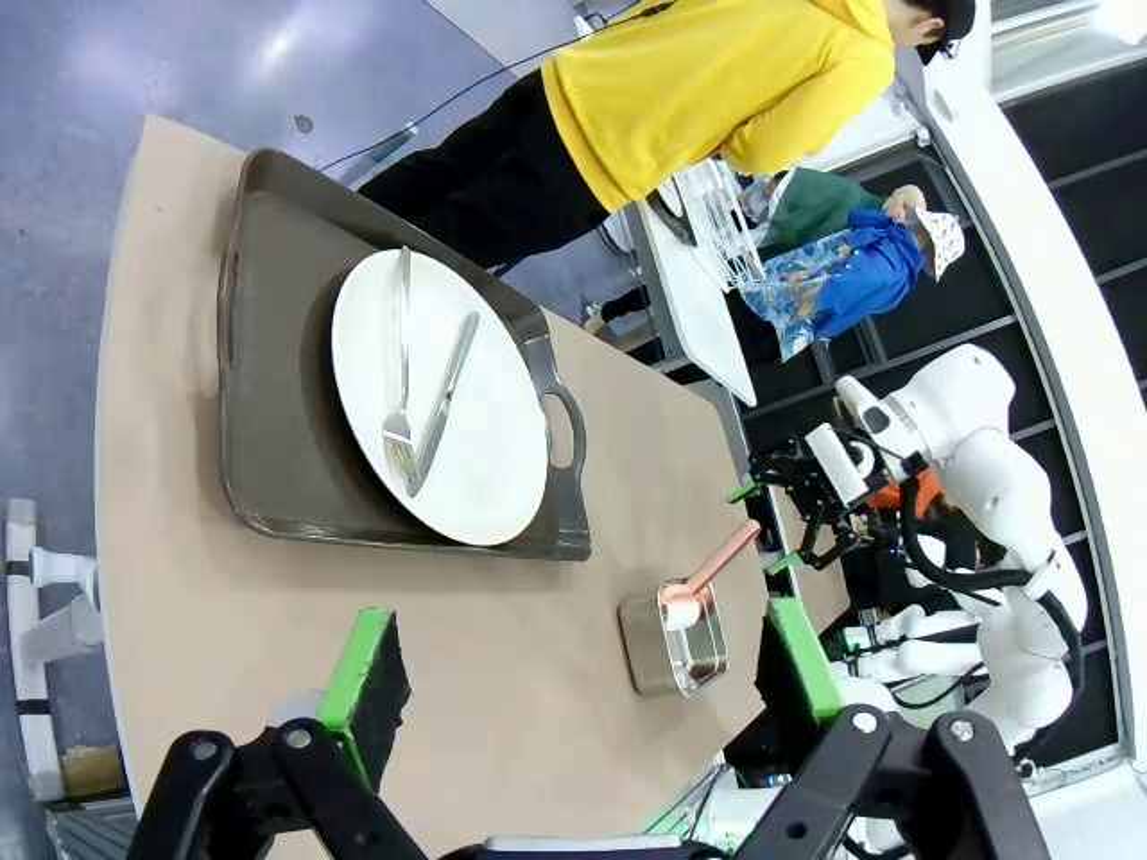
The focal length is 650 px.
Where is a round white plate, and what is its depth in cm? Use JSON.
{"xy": [484, 488], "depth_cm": 53.1}
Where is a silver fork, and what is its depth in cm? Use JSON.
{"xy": [396, 429], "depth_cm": 46.2}
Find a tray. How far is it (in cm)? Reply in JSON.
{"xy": [300, 482], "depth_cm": 38.5}
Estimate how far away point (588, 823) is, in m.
0.51
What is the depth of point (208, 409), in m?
0.34
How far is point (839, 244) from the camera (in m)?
1.98
